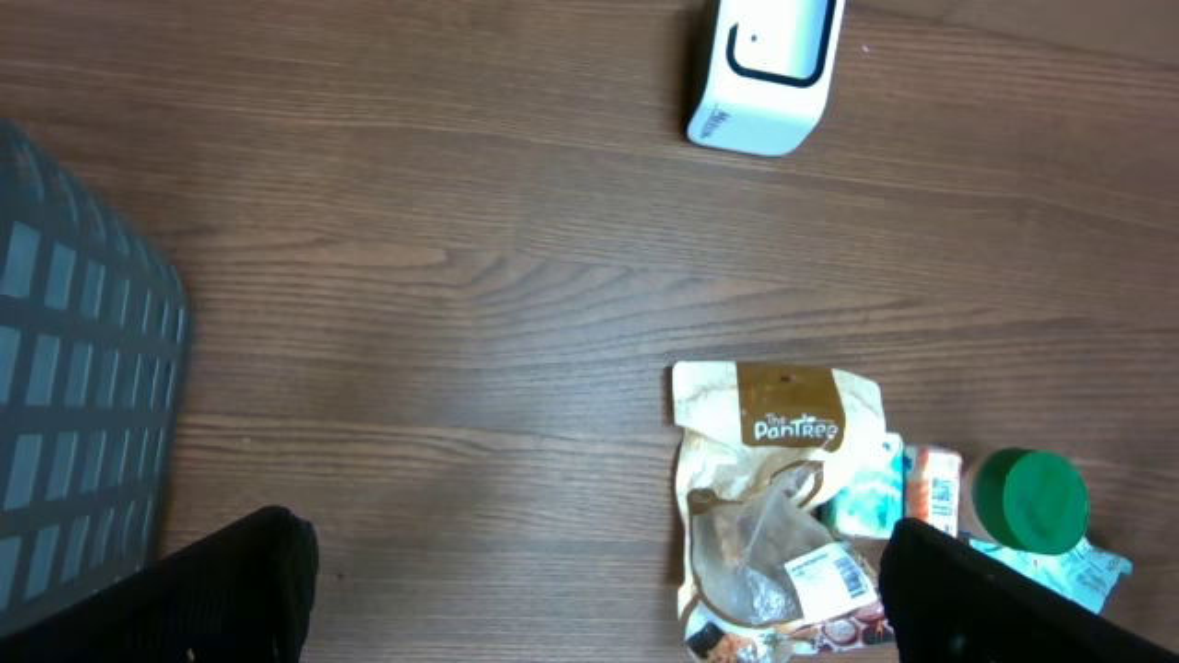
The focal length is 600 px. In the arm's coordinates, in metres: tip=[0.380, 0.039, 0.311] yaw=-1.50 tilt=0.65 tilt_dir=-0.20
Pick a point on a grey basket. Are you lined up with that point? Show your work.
Grey basket: pixel (96, 315)
Where the gripper would land if lowered straight down: (496, 461)
Offset right in the picture ≈ -0.179 m
Offset up in the picture ≈ 0.067 m
Picture right, in the arm's axes = (cos(yaw), sin(yaw)) = (cos(-1.50), sin(-1.50)) = (0.071, -0.997)
Picture up, in the arm's axes = (-sin(yaw), cos(yaw)) = (0.997, 0.071)
Move = offset right · picture right + offset up · picture up = -0.179 · (0.071, -0.997) + 0.067 · (0.997, 0.071) = (0.054, 0.183) m
New position = tip + move = (0.380, 0.039) + (0.054, 0.183) = (0.434, 0.222) m
Distance to move = √(0.054² + 0.183²) = 0.191 m
Lined up (within 0.02 m)? 0.191 ≥ 0.02, so no
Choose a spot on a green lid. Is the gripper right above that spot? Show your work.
Green lid: pixel (1028, 485)
Where the gripper would land if lowered straight down: (496, 461)
Offset right in the picture ≈ 0.334 m
Offset up in the picture ≈ -0.014 m
Picture right, in the arm's axes = (cos(yaw), sin(yaw)) = (cos(-1.50), sin(-1.50)) = (0.071, -0.997)
Picture up, in the arm's axes = (-sin(yaw), cos(yaw)) = (0.997, 0.071)
Move = offset right · picture right + offset up · picture up = 0.334 · (0.071, -0.997) + (-0.014) · (0.997, 0.071) = (0.010, -0.334) m
New position = tip + move = (0.380, 0.039) + (0.010, -0.334) = (0.390, -0.295) m
Distance to move = √(0.010² + (-0.334)²) = 0.334 m
Lined up (within 0.02 m)? 0.334 ≥ 0.02, so no
